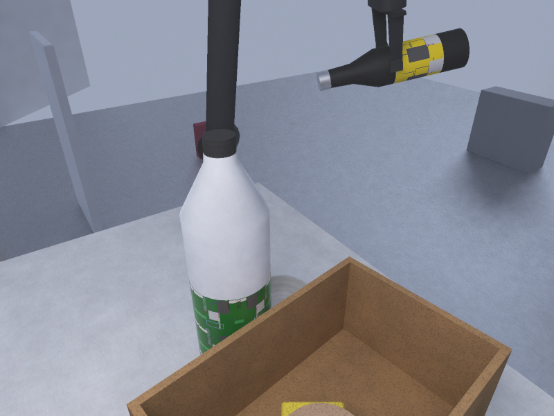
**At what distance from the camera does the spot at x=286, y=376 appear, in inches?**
20.2 inches

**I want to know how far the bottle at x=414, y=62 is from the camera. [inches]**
25.1 inches

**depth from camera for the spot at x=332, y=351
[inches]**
21.5 inches

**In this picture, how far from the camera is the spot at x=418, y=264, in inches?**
85.6 inches

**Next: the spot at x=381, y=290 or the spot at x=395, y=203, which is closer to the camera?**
the spot at x=381, y=290

